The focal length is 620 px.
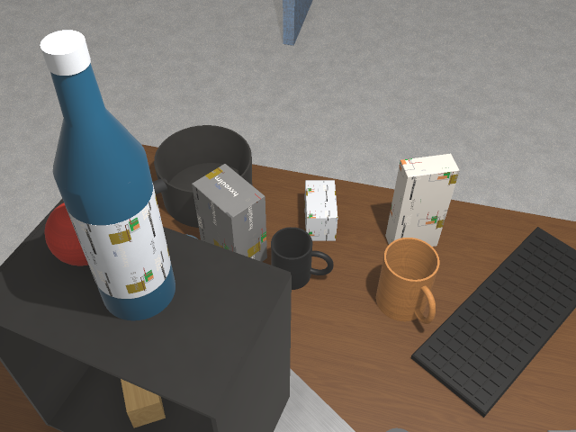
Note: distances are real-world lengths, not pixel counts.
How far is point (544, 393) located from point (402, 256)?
0.284 m

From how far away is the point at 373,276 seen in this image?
40.80 inches

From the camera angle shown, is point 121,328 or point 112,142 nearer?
point 112,142

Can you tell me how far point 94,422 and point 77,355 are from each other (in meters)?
0.305

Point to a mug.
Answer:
(293, 247)

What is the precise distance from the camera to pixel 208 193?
3.101 feet

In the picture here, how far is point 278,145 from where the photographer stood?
2.578 meters

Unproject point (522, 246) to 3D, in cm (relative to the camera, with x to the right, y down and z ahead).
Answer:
(40.1, 5.2, 106.3)

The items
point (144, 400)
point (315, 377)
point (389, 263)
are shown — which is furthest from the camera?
point (389, 263)

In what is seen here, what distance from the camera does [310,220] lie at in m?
1.043

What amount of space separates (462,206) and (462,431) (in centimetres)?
42.8

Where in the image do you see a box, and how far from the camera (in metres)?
[422, 198], 0.974 metres

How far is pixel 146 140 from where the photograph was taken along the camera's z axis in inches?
102.06

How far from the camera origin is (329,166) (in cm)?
249.6

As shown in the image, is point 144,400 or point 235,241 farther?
point 235,241

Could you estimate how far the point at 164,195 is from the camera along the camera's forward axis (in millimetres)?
1091

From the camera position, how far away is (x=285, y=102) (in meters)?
2.764

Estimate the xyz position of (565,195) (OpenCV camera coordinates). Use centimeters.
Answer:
(107.2, -7.8, 239.9)

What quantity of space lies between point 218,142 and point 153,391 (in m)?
0.658
